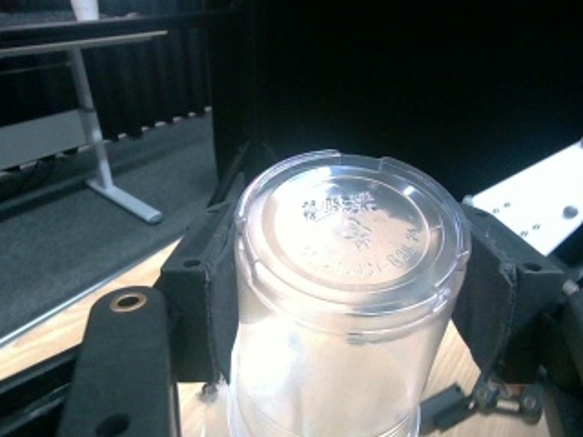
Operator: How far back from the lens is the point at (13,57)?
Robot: 144.8 cm
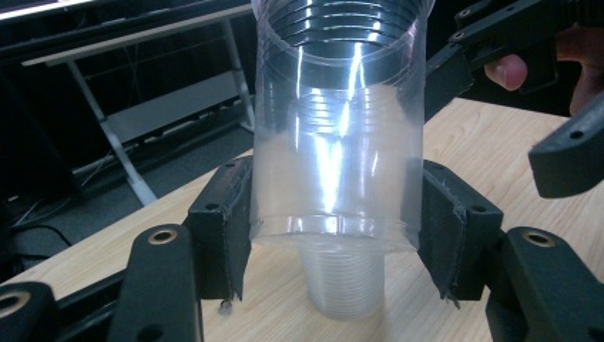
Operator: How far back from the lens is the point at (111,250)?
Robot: 38.2 cm
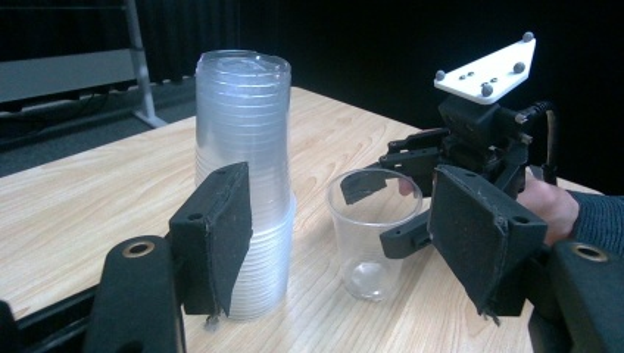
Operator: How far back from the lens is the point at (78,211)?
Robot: 32.1 cm
